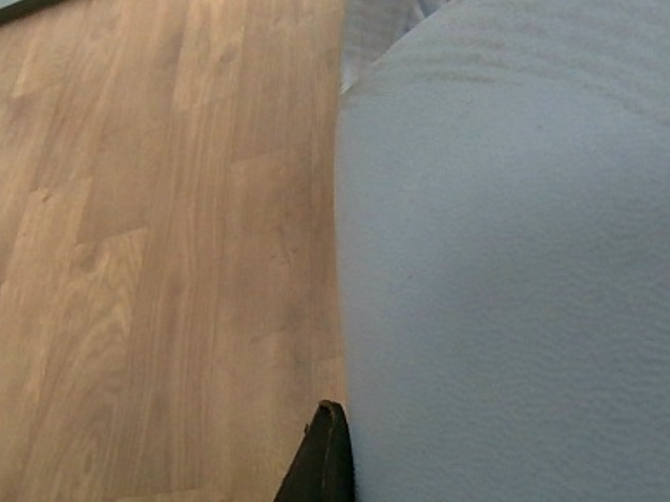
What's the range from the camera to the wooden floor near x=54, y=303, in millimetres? The wooden floor near x=54, y=303 sits about 805 mm away.
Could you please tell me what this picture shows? It shows a large, pale blue-grey textured surface beside a brown wood-look floor, with a dark pointed object at the bottom edge.
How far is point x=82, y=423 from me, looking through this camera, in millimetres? The camera is 691 mm from point x=82, y=423.
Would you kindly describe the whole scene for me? The right side of the view is filled by a smooth, pale blue-grey surface with a fine texture and some creases near the top. To its left is a brown floor with a wood-plank pattern. A dark, pointed object, possibly part of the gripper, pokes in at the bottom edge.
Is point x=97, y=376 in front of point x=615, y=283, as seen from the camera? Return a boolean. false
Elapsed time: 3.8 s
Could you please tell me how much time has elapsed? The elapsed time is 3.8 seconds.
